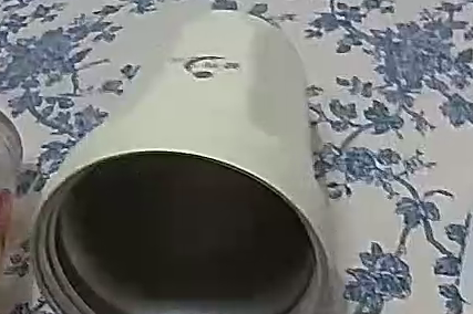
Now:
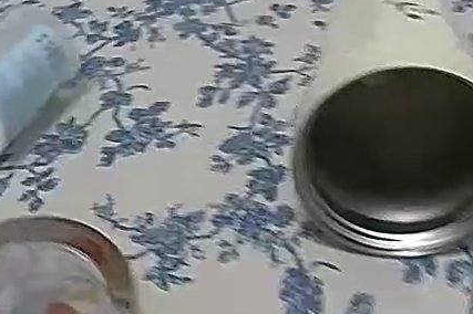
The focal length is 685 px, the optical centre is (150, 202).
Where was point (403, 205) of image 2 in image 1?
[207, 311]
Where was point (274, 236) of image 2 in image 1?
out of view
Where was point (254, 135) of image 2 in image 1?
hidden
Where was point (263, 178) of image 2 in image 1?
hidden
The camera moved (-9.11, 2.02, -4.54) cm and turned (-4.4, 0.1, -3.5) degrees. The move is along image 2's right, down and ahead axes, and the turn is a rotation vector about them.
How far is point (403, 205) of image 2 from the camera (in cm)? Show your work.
Same point in image 1: (207, 311)
Lens distortion: too large to triangulate
Estimated depth ≈ 28.2 cm
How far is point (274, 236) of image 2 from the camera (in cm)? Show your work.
Same point in image 1: out of view, so can't triangulate
Estimated depth ≈ 29.5 cm
